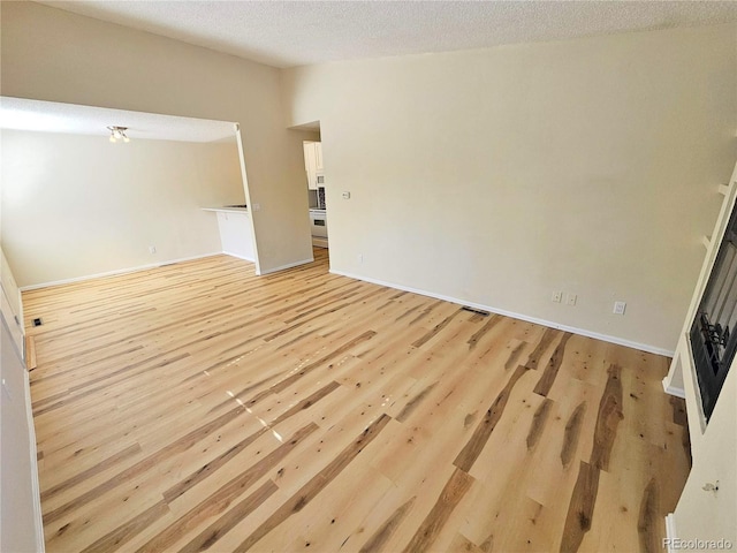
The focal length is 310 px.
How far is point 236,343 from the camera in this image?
110 inches

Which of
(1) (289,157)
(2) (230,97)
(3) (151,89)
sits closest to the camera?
(3) (151,89)

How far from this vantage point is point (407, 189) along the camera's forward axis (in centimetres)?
356

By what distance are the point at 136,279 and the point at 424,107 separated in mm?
4989

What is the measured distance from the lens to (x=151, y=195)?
17.6 feet

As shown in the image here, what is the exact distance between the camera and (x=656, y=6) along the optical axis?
178 cm

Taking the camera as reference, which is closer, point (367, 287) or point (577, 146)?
point (577, 146)

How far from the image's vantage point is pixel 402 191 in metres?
3.61

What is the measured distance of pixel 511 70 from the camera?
262cm

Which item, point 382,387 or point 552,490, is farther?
point 382,387

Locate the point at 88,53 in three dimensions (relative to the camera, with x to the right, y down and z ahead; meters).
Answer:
(-2.52, -2.00, 2.76)

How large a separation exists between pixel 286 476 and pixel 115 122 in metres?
4.42

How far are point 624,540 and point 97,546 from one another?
82.8 inches

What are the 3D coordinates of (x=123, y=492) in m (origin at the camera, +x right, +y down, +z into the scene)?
(-1.17, 1.03, 1.46)

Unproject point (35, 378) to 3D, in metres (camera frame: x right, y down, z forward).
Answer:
(-2.58, 0.79, 2.38)

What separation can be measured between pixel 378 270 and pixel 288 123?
2.57 m

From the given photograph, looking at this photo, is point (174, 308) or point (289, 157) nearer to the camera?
point (174, 308)

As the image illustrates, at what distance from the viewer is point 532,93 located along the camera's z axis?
8.41 feet

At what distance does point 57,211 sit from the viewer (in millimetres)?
4562

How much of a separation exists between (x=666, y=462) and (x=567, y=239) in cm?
171

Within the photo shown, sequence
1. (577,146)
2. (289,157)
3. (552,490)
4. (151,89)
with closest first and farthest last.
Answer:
1. (552,490)
2. (577,146)
3. (151,89)
4. (289,157)

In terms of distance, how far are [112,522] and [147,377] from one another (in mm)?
1210

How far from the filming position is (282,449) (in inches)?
65.7
